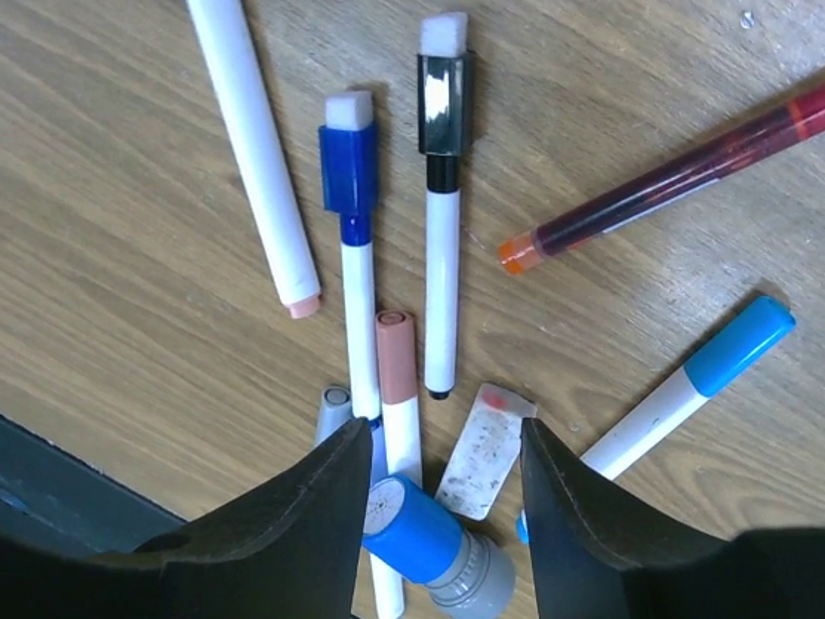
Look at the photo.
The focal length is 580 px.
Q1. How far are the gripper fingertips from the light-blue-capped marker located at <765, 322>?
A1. Something like 8.9 cm.

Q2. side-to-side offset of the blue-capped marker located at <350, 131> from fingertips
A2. Best guess: 2.3 cm to the left.

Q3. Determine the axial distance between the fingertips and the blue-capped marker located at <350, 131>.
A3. Still 5.6 cm.

